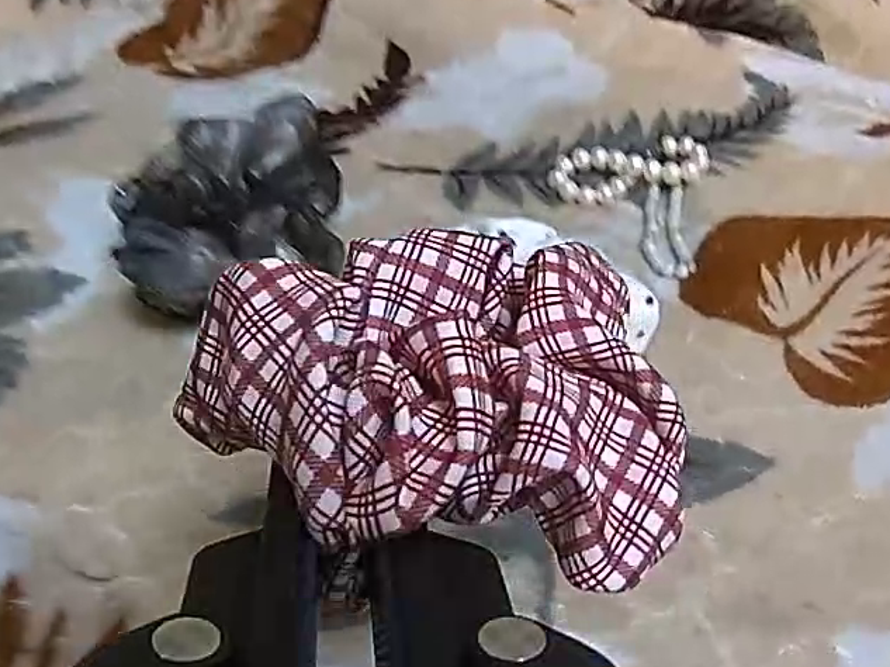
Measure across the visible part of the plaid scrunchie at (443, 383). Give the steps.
Real size ≈ 7.2 cm
Opposite edges: (189, 362), (687, 428)
Size in pixels = √((687 - 189)² + (428 - 362)²) = 502 px
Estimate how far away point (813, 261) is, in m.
0.34
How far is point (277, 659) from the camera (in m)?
0.08
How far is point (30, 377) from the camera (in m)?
0.32
